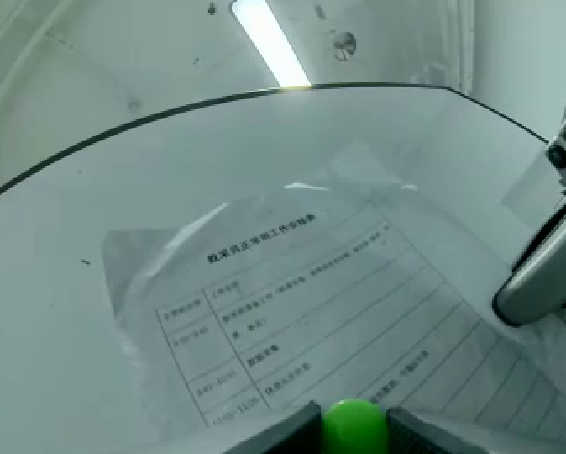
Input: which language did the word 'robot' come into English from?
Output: Czech
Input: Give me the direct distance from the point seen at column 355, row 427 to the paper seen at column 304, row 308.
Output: approximately 2.4 inches
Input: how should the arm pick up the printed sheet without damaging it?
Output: Lift gently by an edge, don't crease it
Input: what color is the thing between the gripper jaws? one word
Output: Green
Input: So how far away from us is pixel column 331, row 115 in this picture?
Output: approximately 13.1 inches
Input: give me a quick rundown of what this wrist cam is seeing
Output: A printed sheet with a Chinese-language table lies on a pale surface with a dark edge, and it looks like it has a clear plastic cover. A bright strip light shows at the top, and a metallic grey piece of equipment sticks in from the right. The dark gripper jaws are at the bottom edge with a round object between them.
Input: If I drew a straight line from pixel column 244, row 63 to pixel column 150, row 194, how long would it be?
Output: approximately 83.7 inches
